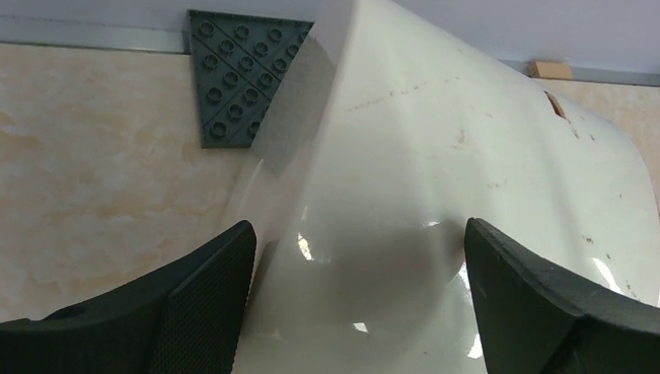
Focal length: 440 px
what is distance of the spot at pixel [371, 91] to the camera 149 mm.
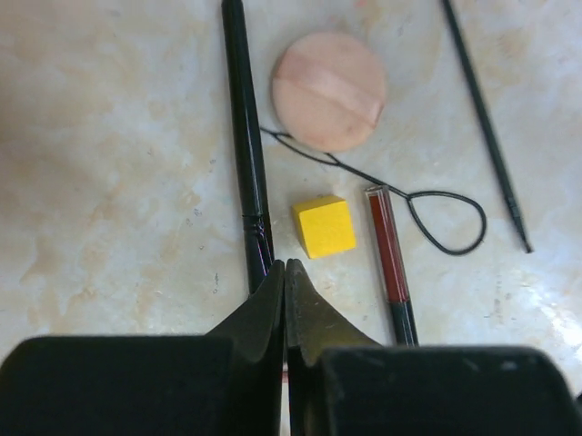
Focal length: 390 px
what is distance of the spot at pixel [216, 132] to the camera 204 mm.
